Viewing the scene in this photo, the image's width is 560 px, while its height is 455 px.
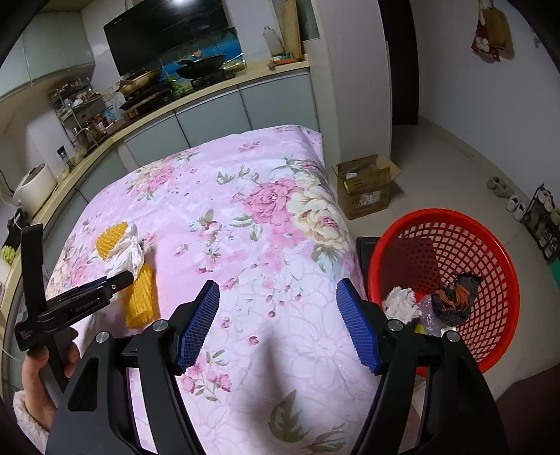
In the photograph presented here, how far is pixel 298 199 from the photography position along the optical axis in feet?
0.852

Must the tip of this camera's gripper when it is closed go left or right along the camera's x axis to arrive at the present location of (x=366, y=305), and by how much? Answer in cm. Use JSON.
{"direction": "right", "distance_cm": 4.0}

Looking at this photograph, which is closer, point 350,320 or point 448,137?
point 350,320

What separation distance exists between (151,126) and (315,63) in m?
0.906

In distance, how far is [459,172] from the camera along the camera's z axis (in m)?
1.145

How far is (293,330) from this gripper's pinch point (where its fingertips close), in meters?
0.052

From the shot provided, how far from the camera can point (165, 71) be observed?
1.091 metres

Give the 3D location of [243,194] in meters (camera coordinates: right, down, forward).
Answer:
(-0.047, -0.049, 0.294)

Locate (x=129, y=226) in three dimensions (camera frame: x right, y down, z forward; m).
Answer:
(-0.210, -0.004, 0.253)

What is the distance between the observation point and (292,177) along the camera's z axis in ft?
0.962

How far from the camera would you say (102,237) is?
9.16 inches

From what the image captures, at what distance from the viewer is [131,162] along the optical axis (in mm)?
1031

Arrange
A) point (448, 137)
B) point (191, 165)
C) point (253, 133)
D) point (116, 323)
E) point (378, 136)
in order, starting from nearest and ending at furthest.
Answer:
point (116, 323)
point (191, 165)
point (253, 133)
point (378, 136)
point (448, 137)

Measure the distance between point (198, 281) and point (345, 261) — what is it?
0.151m

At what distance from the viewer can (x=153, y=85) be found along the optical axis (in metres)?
0.907

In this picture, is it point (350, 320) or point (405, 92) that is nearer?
point (350, 320)

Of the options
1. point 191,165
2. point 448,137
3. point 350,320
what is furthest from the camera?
point 448,137

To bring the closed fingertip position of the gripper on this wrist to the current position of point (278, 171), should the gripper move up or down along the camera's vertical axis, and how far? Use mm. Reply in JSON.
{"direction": "up", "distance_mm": 124}

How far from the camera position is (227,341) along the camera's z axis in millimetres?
162

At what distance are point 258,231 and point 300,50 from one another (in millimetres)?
1093

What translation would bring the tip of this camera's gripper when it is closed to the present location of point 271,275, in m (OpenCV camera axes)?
(-0.007, 0.006, 0.068)

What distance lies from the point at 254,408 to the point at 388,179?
1084mm

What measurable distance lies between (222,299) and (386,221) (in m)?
1.058

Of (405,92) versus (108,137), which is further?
(405,92)

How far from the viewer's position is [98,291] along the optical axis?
0.143 metres

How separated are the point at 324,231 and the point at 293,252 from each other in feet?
0.136

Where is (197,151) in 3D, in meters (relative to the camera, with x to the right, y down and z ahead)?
(-0.185, -0.180, 0.448)
